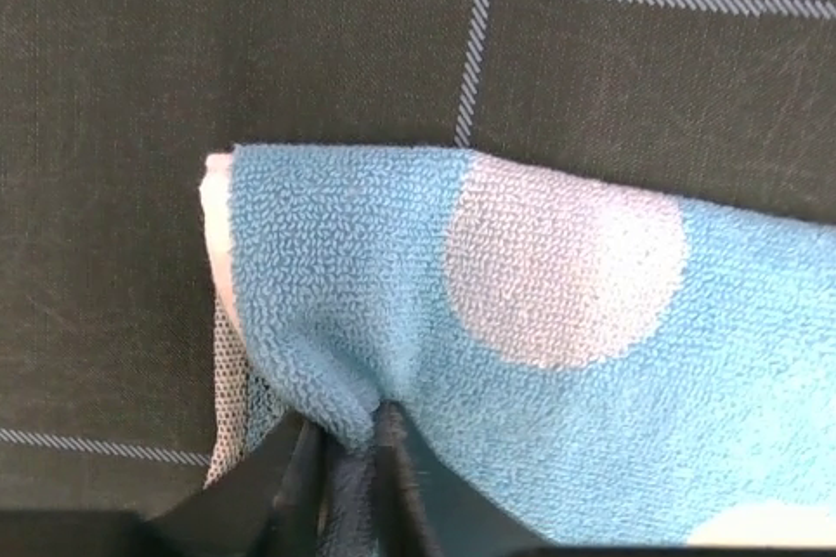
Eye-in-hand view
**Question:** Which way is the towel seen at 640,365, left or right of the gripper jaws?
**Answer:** For the towel seen at 640,365, it's right.

